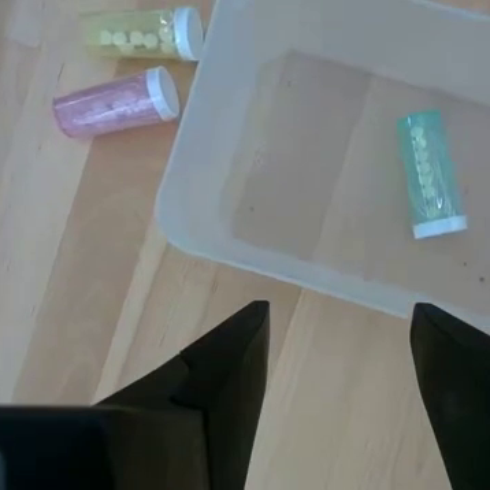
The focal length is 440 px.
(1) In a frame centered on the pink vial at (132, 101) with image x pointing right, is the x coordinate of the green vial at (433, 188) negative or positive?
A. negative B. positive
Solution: B
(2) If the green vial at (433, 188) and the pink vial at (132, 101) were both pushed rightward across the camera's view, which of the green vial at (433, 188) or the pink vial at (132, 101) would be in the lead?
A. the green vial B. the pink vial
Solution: A
